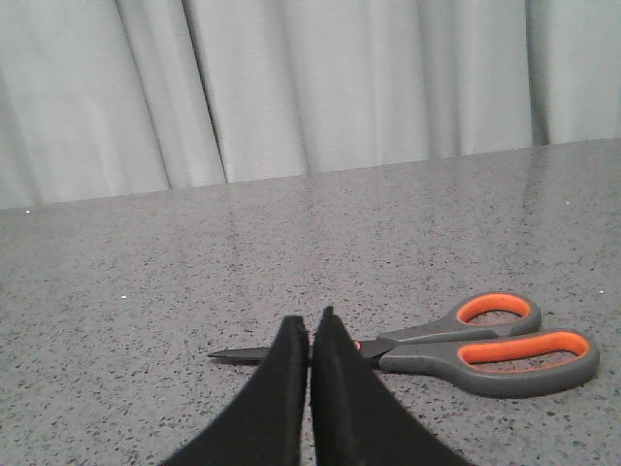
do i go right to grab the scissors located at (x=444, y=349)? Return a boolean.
true
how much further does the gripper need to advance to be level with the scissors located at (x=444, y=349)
10.8 cm
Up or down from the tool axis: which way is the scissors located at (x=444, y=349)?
down
